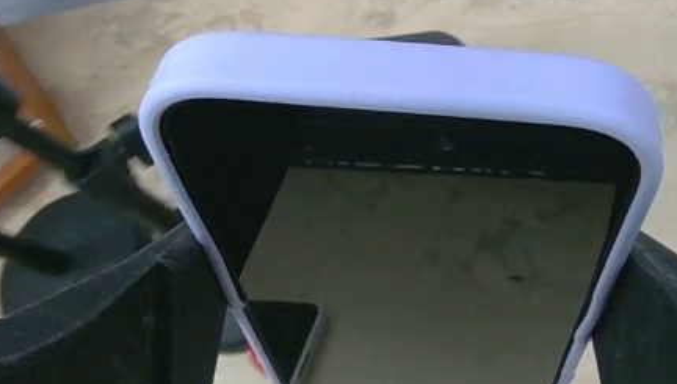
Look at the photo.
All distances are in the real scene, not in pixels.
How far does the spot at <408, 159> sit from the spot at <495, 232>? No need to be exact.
2 centimetres
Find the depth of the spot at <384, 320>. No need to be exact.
14 centimetres
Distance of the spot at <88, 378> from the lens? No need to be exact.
9 centimetres
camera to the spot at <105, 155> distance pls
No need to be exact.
32 centimetres
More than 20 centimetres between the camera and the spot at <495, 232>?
no
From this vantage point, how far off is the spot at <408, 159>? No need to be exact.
9 centimetres
